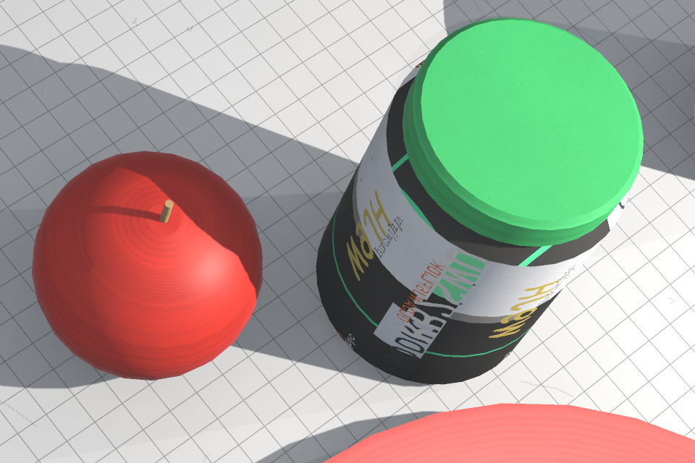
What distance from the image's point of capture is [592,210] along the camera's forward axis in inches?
21.23

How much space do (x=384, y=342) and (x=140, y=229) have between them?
0.094 metres

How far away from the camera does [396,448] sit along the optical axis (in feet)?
1.980

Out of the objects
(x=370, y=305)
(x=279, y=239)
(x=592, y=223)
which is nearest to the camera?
(x=592, y=223)

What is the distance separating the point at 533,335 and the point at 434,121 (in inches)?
5.45

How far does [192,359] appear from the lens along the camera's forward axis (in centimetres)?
58.0

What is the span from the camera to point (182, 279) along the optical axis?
56.4 cm

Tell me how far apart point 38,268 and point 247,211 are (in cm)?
6.7

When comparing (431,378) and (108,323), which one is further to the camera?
(431,378)

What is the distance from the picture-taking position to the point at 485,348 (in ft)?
1.993

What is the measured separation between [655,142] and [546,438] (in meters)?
0.139

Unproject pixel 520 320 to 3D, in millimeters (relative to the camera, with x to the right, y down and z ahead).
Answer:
(54, 28, 594)

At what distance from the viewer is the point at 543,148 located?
1.786 feet

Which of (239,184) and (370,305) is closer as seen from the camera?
(370,305)

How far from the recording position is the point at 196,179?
58.0 centimetres

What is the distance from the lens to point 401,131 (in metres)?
0.555

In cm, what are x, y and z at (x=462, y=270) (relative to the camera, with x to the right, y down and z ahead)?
(3.3, 1.1, 55.7)
